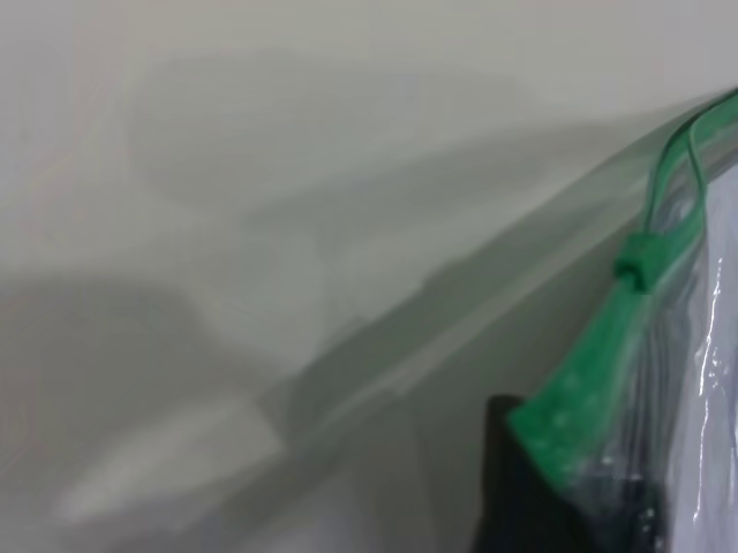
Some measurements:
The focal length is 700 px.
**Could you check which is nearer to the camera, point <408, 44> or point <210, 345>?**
point <210, 345>

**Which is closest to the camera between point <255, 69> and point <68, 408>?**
point <68, 408>

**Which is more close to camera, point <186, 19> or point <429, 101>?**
point <186, 19>

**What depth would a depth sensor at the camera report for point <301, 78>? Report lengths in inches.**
about 6 inches

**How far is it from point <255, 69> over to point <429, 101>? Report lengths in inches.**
about 2 inches

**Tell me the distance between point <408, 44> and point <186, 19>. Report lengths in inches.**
about 2 inches

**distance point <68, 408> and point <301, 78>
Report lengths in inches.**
about 3 inches

